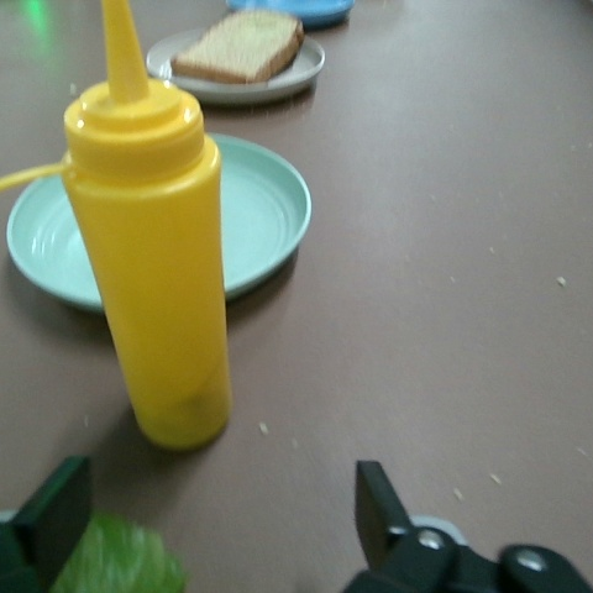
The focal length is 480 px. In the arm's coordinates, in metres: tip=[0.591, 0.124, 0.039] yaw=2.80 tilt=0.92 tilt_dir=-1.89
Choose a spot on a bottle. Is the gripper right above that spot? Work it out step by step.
Bottle: pixel (141, 161)
Going straight down, the gripper lands at: (235, 525)
Gap right in the picture ≈ -0.019 m
Gap up in the picture ≈ 0.043 m
Picture right, in the arm's axes = (cos(yaw), sin(yaw)) = (cos(2.80), sin(2.80)) = (-0.942, 0.335)
Picture up, in the arm's axes = (-sin(yaw), cos(yaw)) = (-0.335, -0.942)
Move = gap right × picture right + gap up × picture up = -0.019 × (-0.942, 0.335) + 0.043 × (-0.335, -0.942) = (0.003, -0.047) m
Goal = tip + move = (0.591, 0.124) + (0.003, -0.047) = (0.594, 0.077) m
Distance to move = √(0.003² + (-0.047)²) = 0.047 m
Lined up (within 0.02 m)? 0.047 ≥ 0.02, so no
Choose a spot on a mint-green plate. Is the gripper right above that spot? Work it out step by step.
Mint-green plate: pixel (264, 200)
Going straight down, the gripper lands at: (235, 525)
Gap right in the picture ≈ 0.017 m
Gap up in the picture ≈ 0.226 m
Picture right, in the arm's axes = (cos(yaw), sin(yaw)) = (cos(2.80), sin(2.80)) = (-0.942, 0.335)
Picture up, in the arm's axes = (-sin(yaw), cos(yaw)) = (-0.335, -0.942)
Move = gap right × picture right + gap up × picture up = 0.017 × (-0.942, 0.335) + 0.226 × (-0.335, -0.942) = (-0.092, -0.207) m
Goal = tip + move = (0.591, 0.124) + (-0.092, -0.207) = (0.499, -0.083) m
Distance to move = √((-0.092)² + (-0.207)²) = 0.227 m
Lined up (within 0.02 m)? 0.227 ≥ 0.02, so no
